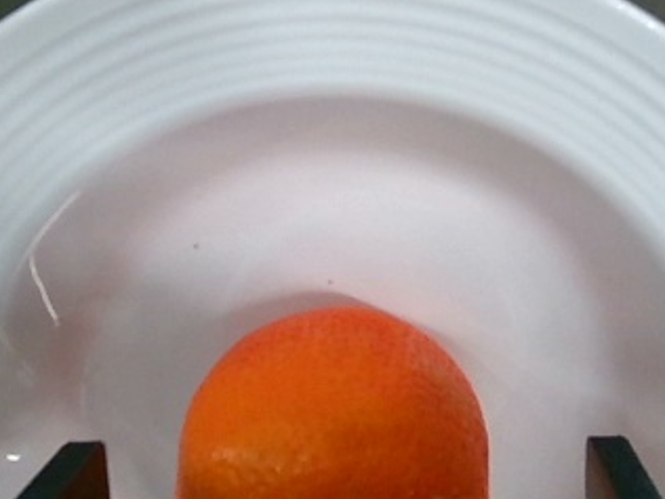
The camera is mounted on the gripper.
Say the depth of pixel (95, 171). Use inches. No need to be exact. 7 in.
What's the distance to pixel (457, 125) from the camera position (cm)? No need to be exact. 17 cm.
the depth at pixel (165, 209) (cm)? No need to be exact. 18 cm.
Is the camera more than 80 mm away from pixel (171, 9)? Yes.
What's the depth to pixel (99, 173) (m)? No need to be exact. 0.17 m.
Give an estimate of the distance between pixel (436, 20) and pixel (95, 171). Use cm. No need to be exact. 8 cm.
